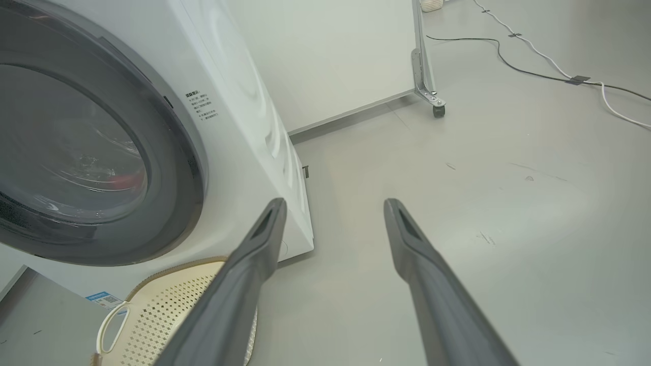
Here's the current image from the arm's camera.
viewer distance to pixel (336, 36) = 84.8 centimetres
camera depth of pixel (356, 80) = 94.8 centimetres
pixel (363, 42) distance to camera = 87.4 centimetres
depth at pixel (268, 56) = 84.9 centimetres
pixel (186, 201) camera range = 42.5 centimetres
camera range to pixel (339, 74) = 92.8 centimetres
